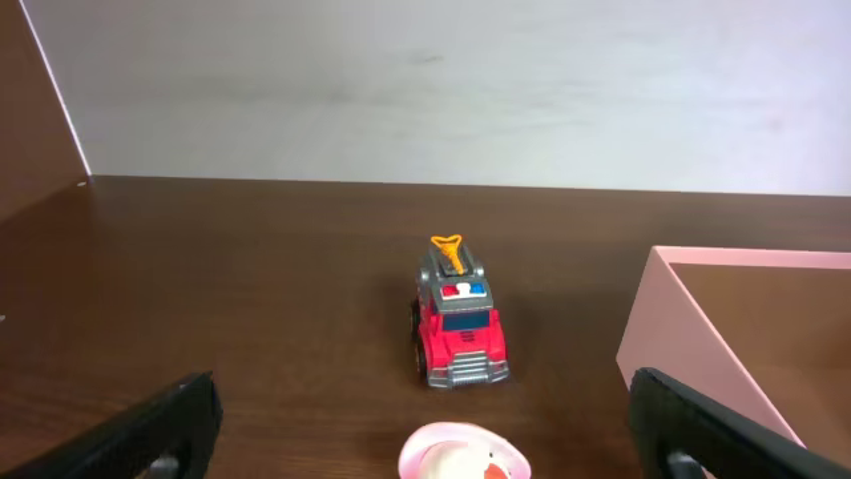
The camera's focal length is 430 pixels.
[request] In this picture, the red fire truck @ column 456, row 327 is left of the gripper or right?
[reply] right
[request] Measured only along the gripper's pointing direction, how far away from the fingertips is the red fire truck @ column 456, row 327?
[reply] 170 millimeters
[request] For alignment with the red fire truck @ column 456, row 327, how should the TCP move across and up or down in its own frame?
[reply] 21 millimeters right / 113 millimeters down
